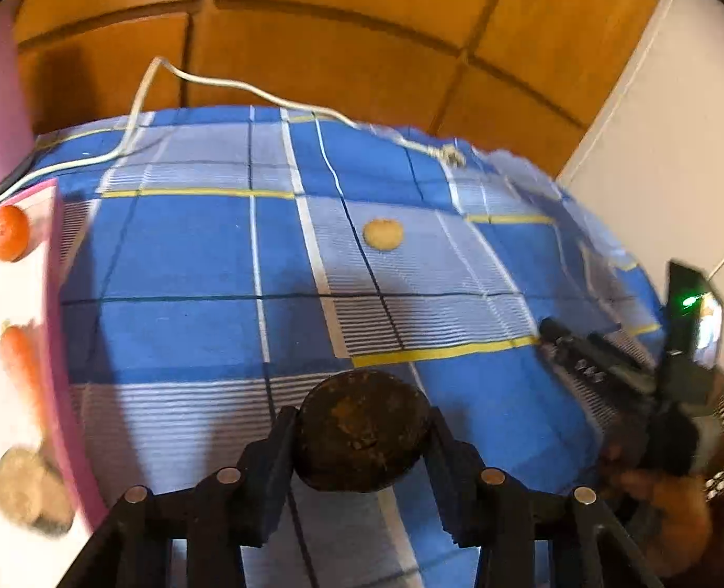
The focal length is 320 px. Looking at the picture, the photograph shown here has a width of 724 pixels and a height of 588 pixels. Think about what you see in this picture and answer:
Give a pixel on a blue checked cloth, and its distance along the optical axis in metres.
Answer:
[194,246], 0.188 metres

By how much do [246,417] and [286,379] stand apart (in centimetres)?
2.8

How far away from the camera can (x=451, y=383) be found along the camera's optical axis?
6.98 inches

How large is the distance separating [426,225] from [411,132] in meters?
0.27

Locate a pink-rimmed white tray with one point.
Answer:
[55, 299]

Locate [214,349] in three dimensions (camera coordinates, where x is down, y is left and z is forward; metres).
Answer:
(0.027, 0.074, 0.147)

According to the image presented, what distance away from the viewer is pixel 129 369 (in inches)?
4.83

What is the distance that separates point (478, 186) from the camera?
1.123 feet

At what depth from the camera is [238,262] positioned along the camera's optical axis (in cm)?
19.1

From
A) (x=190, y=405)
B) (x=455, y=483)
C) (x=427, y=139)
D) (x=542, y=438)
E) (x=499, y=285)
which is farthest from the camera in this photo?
(x=427, y=139)

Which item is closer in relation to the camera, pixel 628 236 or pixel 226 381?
pixel 226 381

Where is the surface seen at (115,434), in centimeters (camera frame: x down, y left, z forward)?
(5.8, 10.9, 10.0)

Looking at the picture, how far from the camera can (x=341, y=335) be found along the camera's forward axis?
0.18 m

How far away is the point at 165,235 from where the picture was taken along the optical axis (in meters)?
0.18

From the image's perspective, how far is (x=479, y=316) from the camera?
0.745ft

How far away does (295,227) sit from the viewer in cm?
22.9

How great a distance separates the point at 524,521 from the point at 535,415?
152 millimetres

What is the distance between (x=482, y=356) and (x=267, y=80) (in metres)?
0.42

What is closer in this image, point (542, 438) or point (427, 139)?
point (542, 438)

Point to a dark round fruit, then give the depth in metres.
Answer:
(359, 427), 0.093 metres
